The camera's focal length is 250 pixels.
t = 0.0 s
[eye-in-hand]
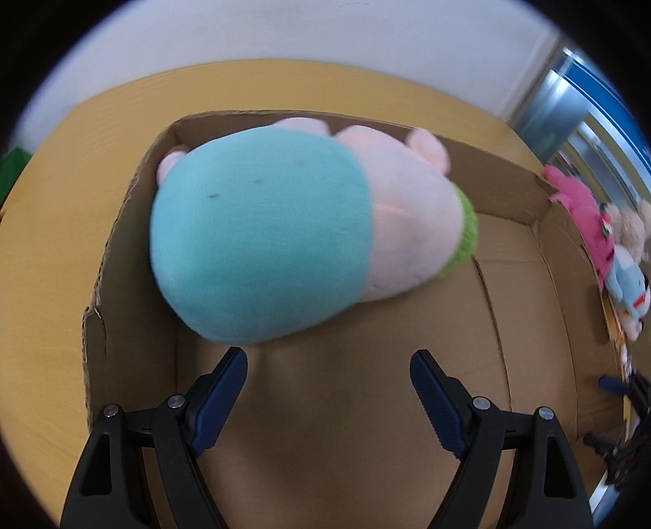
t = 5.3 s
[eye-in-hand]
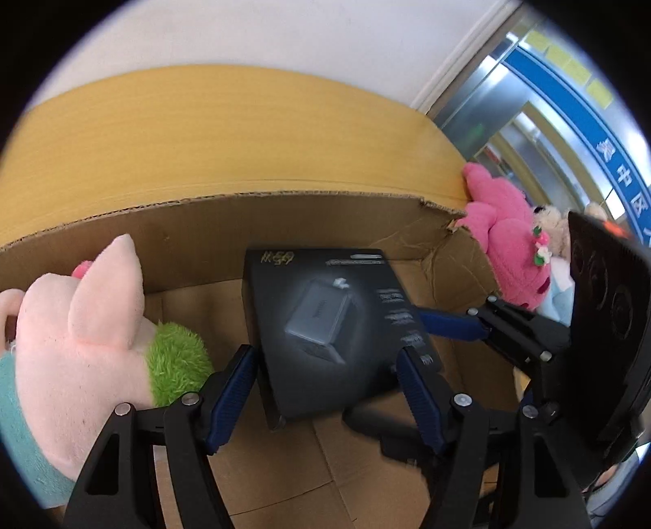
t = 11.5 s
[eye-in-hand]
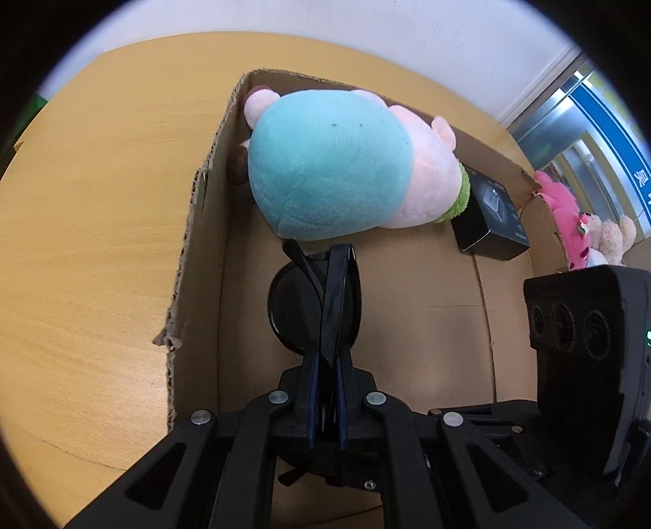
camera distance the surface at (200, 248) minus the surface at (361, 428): 37 mm
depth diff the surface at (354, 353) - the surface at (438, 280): -49 mm
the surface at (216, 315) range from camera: 142 mm
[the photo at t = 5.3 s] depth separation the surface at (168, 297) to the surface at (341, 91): 303 mm
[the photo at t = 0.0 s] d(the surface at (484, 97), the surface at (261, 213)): 919 mm
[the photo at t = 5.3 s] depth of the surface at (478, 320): 139 mm
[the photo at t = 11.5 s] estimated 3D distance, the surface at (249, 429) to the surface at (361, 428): 33 mm
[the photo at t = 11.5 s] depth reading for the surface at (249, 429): 61 mm
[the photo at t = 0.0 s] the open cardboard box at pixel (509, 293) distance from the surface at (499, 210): 114 mm
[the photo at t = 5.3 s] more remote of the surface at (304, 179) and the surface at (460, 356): The surface at (304, 179)
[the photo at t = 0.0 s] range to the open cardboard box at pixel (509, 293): 218 mm
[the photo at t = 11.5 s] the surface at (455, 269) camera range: 240 mm
